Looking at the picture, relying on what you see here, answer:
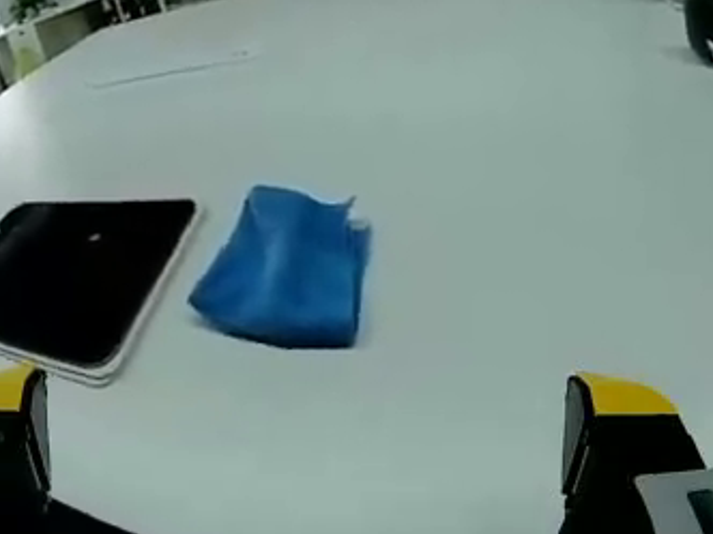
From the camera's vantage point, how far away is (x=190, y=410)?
0.686ft

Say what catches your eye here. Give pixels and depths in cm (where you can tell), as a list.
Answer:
- cloth [286,264]: 25.5 cm
- mirror [69,279]

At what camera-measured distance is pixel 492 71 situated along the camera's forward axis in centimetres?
45.0

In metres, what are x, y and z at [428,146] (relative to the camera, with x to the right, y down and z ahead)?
(0.060, -0.095, 0.354)

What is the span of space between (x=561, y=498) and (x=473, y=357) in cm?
8.5

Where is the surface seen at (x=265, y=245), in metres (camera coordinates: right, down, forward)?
(-0.054, -0.012, 0.266)

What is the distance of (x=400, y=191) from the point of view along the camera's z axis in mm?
316

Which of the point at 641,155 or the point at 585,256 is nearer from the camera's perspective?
the point at 585,256

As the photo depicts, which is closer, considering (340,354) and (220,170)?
(340,354)

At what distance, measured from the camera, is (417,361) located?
22.0 cm

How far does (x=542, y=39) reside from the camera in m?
0.511

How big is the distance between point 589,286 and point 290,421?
0.174 metres

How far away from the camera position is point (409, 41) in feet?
1.828

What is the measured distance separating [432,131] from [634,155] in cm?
17.7

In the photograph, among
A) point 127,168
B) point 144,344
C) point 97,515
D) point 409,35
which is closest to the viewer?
point 97,515

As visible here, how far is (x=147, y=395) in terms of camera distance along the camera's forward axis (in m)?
0.216

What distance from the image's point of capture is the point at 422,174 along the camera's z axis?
327 millimetres

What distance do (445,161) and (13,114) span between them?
30.51 inches
